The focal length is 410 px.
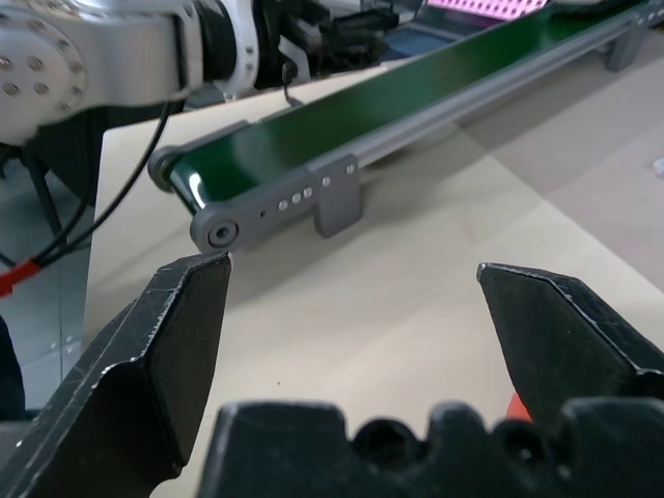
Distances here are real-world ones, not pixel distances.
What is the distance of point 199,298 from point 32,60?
196 mm

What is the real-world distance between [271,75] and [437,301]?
19.5cm

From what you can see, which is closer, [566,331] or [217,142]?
[566,331]

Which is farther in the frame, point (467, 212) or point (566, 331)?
point (467, 212)

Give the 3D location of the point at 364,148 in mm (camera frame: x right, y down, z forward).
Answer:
(29, -78, 324)

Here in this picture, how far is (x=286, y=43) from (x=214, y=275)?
0.230m

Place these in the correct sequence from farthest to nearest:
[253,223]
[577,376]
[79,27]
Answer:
[253,223] > [79,27] > [577,376]

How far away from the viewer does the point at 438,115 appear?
1.177 feet

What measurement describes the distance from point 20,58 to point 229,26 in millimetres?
114

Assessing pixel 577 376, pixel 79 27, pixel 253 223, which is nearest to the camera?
pixel 577 376

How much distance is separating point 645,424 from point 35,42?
0.259 m

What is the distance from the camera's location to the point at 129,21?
216 mm

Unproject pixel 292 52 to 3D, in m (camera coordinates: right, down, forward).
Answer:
(-0.024, -0.131, 0.274)

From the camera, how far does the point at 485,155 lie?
0.412 meters

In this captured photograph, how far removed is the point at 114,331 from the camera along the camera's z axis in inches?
2.47

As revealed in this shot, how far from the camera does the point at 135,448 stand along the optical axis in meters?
0.061

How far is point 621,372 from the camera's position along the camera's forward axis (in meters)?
0.060

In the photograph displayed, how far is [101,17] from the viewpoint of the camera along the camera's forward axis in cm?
20.9

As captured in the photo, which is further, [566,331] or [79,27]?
[79,27]

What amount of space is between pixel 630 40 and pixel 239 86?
0.498 meters

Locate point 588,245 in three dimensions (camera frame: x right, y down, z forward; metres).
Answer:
(0.199, -0.002, 0.313)

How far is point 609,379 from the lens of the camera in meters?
0.062

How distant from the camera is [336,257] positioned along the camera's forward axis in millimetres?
327
